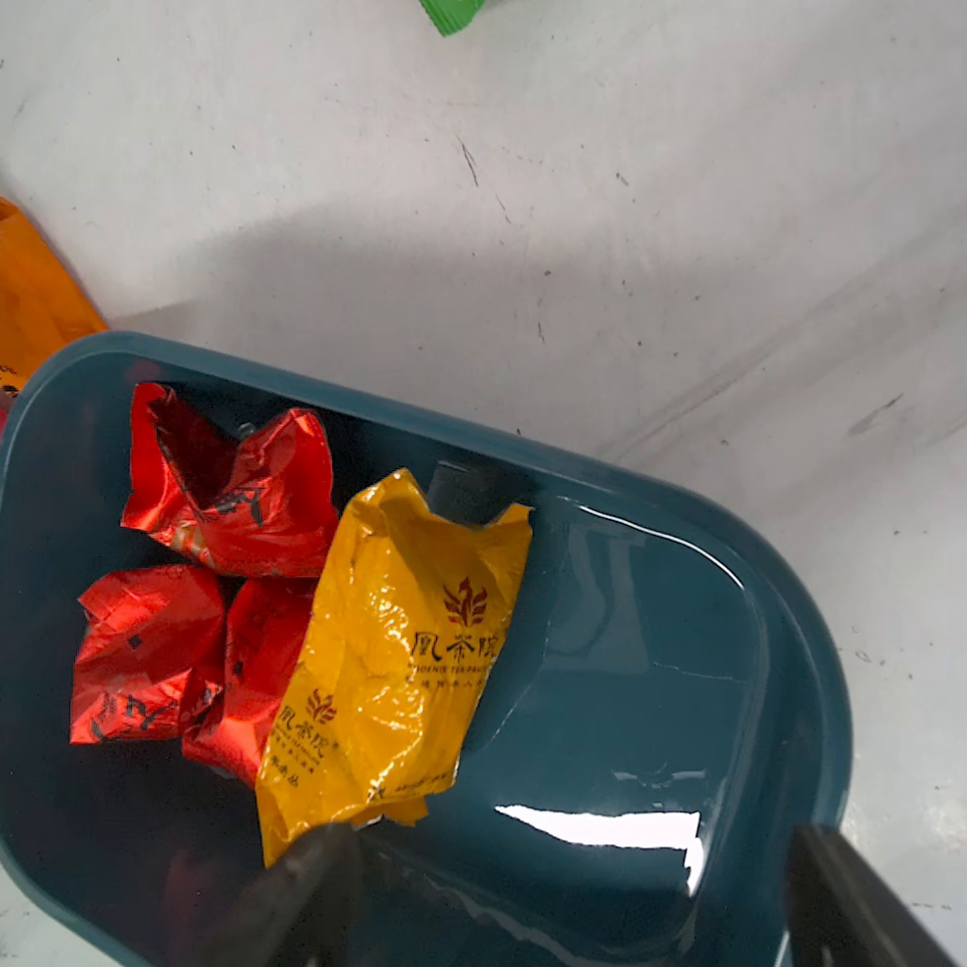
Prompt: Which would a vertical shutter slit moving right-to-left across the frame expose last, the red sachet seen at (x=147, y=686) or the smoother yellow sachet seen at (x=419, y=582)?
Response: the red sachet

Prompt: A point further along the ray from the red sachet seen at (x=147, y=686) past the smoother yellow sachet seen at (x=419, y=582) lies on which side of the smoother yellow sachet seen at (x=419, y=582), left or right?
Response: right

